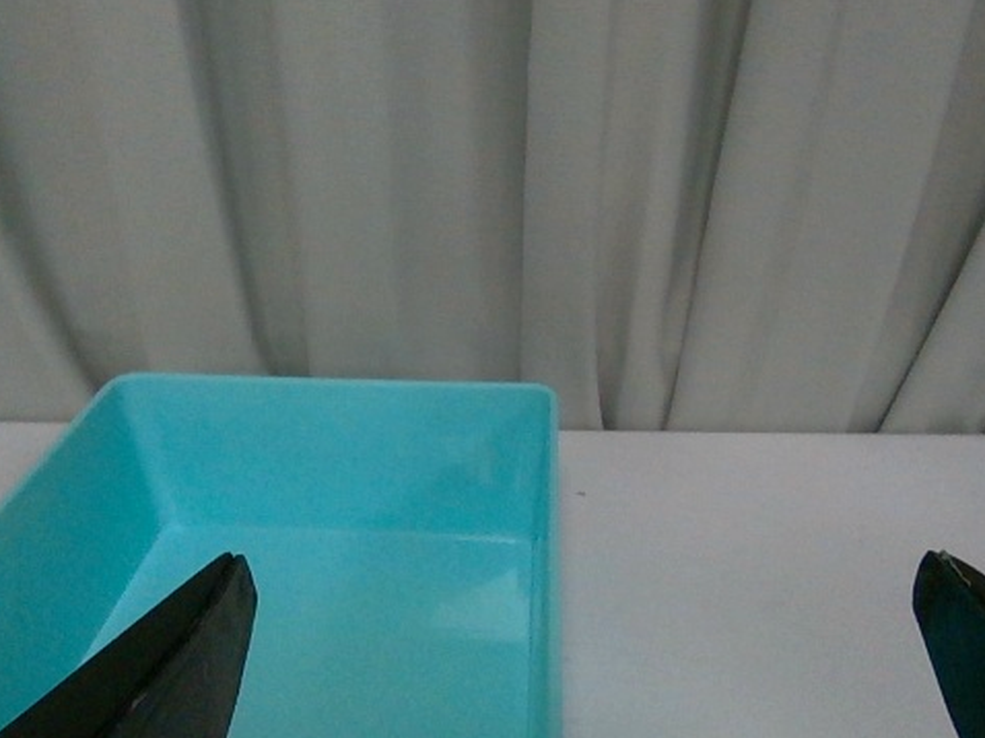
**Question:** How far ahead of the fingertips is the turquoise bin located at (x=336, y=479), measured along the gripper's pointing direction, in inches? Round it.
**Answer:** 12 in

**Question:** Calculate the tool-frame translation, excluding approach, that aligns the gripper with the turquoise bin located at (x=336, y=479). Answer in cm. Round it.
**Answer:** Left: 10 cm, then down: 21 cm

